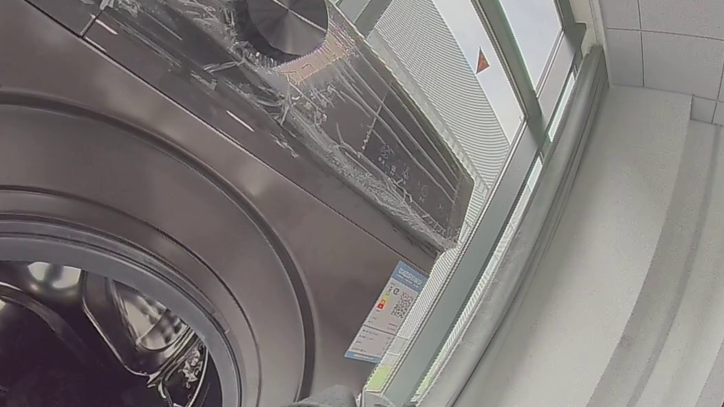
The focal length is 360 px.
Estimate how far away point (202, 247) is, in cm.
23.0
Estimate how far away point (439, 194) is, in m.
0.353
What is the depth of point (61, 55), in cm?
14.1
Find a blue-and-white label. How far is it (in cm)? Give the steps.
Pixel: (403, 289)
Edge pixels: (361, 360), (415, 269)
Apparent size = sqrt((415 - 361)^2 + (360 - 269)^2) = 106 px
Actual size: about 11.3 cm
Distance = focal length * actual size / apparent size = 360 * 11.3 / 106 = 38.4 cm
